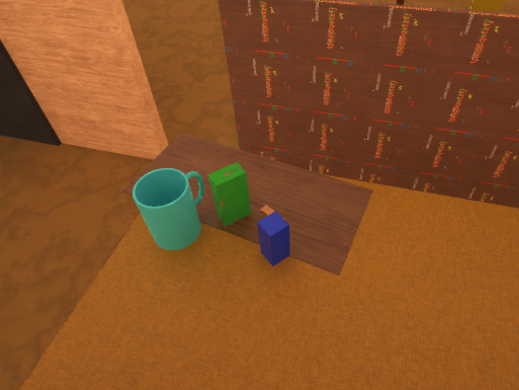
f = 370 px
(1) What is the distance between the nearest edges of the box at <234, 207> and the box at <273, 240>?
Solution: Roughly 9.0 cm
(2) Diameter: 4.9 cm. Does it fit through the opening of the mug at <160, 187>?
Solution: Yep
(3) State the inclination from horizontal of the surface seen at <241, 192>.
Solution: Roughly 90°
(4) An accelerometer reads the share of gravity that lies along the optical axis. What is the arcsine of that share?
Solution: Roughly 48°
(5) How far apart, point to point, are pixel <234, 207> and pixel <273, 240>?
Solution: Roughly 13.6 cm
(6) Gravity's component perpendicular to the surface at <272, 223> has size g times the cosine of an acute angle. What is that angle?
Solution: Roughly 0°
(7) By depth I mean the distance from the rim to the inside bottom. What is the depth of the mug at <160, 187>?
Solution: Roughly 12.6 cm
